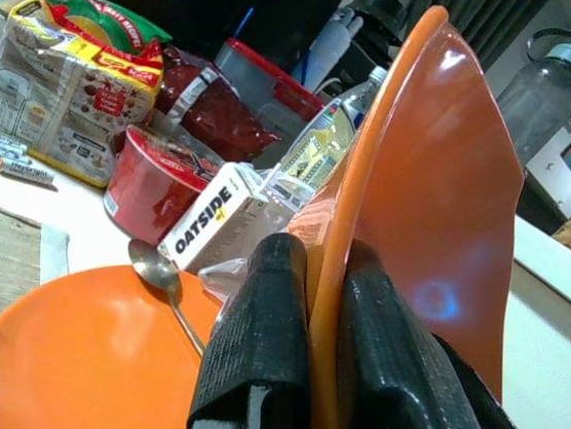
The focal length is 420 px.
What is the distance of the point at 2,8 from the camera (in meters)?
0.506

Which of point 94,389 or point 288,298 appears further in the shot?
point 94,389

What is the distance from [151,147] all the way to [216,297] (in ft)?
0.531

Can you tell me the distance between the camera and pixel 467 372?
6.8cm

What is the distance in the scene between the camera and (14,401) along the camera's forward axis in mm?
191

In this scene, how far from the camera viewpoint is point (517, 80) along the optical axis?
583mm

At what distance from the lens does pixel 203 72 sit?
48.9 cm

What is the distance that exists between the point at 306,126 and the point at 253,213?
27.0 cm

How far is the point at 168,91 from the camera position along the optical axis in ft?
1.604

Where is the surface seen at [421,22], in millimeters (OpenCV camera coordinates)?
(33, -46, 101)

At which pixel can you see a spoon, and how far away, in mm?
[158, 281], 347 mm

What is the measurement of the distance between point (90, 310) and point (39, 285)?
0.040 metres

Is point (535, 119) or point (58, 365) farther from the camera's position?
point (535, 119)

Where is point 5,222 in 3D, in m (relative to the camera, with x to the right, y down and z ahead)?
(-0.215, 0.006, 0.310)

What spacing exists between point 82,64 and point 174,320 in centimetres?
26.3

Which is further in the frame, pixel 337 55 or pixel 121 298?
pixel 337 55

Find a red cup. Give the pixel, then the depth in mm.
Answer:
[150,182], 391 mm

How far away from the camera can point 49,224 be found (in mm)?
345

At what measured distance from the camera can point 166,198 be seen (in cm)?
39.6
